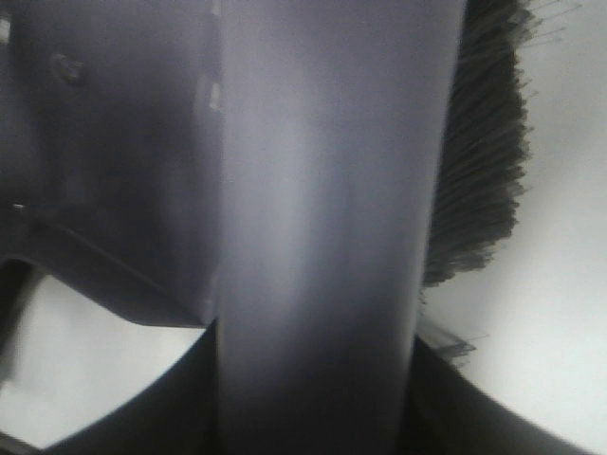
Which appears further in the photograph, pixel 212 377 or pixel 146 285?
pixel 146 285

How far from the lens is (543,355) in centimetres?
15.4

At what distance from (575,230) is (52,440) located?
27.4cm

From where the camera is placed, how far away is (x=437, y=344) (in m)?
0.16

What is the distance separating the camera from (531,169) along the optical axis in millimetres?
132

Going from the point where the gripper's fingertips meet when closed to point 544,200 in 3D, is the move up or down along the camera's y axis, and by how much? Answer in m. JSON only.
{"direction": "up", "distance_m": 0.034}

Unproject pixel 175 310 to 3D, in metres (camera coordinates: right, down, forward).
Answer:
(-0.051, 0.039, 0.188)

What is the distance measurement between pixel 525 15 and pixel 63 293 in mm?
202

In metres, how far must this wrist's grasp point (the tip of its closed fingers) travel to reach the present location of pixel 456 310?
0.06

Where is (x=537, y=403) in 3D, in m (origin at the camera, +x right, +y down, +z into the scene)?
(0.078, 0.065, 0.161)

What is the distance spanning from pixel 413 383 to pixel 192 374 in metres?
0.04

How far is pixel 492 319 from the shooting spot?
0.506 feet

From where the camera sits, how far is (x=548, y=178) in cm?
13.2

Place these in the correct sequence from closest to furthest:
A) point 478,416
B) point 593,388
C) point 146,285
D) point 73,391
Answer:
point 478,416, point 593,388, point 146,285, point 73,391

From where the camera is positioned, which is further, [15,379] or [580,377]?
[15,379]

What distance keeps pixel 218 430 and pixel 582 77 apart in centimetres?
11.6

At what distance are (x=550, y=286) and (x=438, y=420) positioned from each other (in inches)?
3.68

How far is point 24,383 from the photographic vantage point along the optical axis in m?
0.25

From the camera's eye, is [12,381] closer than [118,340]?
No

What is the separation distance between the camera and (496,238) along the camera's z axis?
0.467 ft

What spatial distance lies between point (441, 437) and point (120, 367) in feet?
0.63

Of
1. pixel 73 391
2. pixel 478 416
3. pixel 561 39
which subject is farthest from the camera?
pixel 73 391

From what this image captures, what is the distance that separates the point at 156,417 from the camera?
6.9cm

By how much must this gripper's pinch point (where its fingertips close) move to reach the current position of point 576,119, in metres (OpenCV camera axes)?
(0.070, -0.055, 0.004)

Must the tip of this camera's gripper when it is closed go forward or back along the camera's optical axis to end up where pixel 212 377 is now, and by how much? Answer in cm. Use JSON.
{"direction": "back", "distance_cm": 3.9}

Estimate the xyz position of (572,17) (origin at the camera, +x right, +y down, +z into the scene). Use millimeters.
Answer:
(65, -47, 115)

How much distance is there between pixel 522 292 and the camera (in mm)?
147
